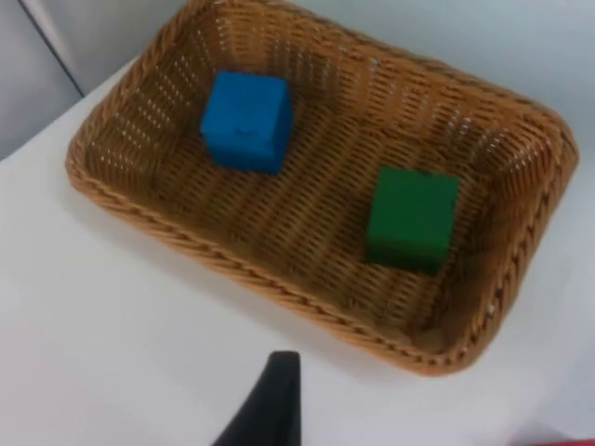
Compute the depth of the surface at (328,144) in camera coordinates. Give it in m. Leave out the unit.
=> 0.434
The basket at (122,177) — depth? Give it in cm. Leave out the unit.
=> 40.6
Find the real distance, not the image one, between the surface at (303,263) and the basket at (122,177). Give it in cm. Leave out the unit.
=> 14.2
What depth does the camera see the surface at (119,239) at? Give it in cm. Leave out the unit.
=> 42.5
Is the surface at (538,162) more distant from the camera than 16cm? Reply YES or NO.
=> YES.
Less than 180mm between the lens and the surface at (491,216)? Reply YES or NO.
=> NO.
